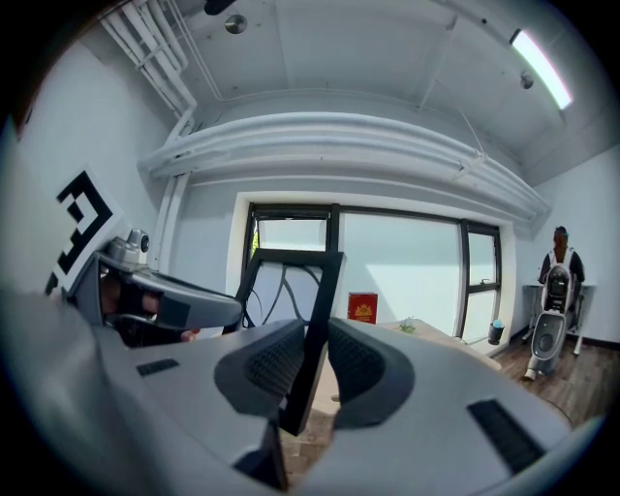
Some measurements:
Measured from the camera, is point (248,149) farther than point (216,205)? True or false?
False.
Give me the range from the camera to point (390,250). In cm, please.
144.9
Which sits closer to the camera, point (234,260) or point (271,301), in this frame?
point (271,301)
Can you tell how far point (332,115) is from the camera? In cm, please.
69.7
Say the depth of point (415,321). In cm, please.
80.4
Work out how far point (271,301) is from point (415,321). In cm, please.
108.5
